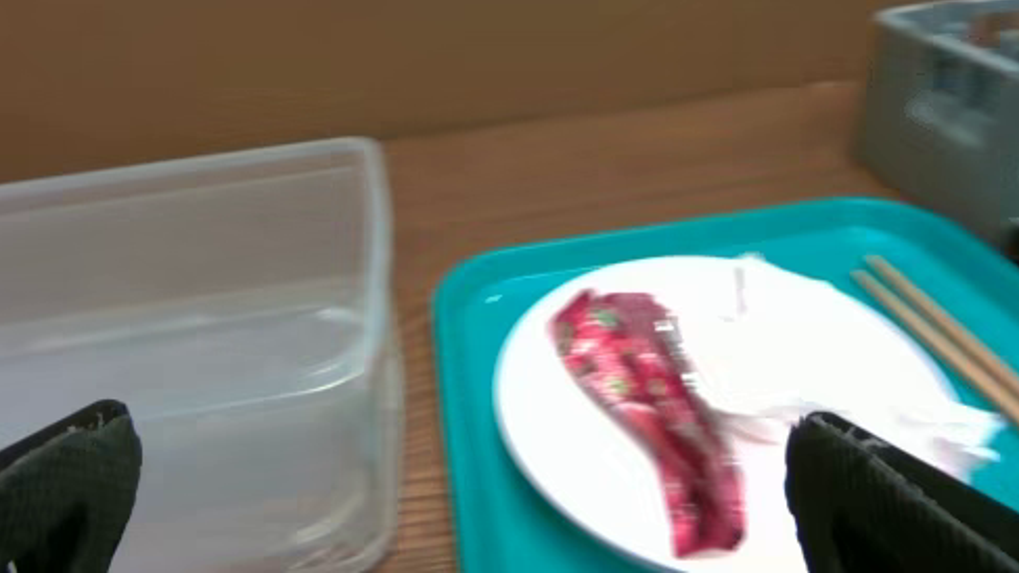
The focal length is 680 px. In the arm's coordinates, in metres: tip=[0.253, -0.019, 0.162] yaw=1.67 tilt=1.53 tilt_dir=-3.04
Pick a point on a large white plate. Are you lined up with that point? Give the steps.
Large white plate: at (833, 350)
Going straight down, the gripper lands: below the picture
Offset right in the picture ≈ 0.156 m
Offset up in the picture ≈ 0.170 m
Picture right, in the arm's axes = (cos(yaw), sin(yaw)) = (cos(1.67), sin(1.67)) = (-0.099, 0.995)
Picture up, in the arm's axes = (-sin(yaw), cos(yaw)) = (-0.995, -0.099)
Move = offset right × picture right + offset up × picture up = 0.156 × (-0.099, 0.995) + 0.170 × (-0.995, -0.099) = (-0.185, 0.138) m
Target = tip + move = (0.253, -0.019) + (-0.185, 0.138) = (0.068, 0.119) m
Distance to move = √((-0.185)² + 0.138²) = 0.231 m
Lined up (within 0.02 m)? 0.231 ≥ 0.02, so no
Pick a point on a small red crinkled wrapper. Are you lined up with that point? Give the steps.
Small red crinkled wrapper: at (620, 360)
Going straight down, the gripper lands: below the picture
Offset right in the picture ≈ 0.058 m
Offset up in the picture ≈ 0.169 m
Picture right, in the arm's axes = (cos(yaw), sin(yaw)) = (cos(1.67), sin(1.67)) = (-0.099, 0.995)
Picture up, in the arm's axes = (-sin(yaw), cos(yaw)) = (-0.995, -0.099)
Move = offset right × picture right + offset up × picture up = 0.058 × (-0.099, 0.995) + 0.169 × (-0.995, -0.099) = (-0.174, 0.041) m
Target = tip + move = (0.253, -0.019) + (-0.174, 0.041) = (0.079, 0.022) m
Distance to move = √((-0.174)² + 0.041²) = 0.179 m
Lined up (within 0.02 m)? 0.179 ≥ 0.02, so no
